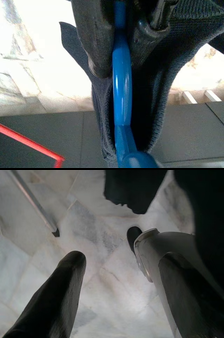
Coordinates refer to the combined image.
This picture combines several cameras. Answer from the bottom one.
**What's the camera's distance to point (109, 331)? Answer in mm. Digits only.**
659

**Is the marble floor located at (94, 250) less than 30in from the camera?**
yes

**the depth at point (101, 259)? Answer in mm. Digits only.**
603

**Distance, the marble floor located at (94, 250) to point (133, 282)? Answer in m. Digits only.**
0.218

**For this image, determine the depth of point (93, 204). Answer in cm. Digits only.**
56.1

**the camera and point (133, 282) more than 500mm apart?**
yes

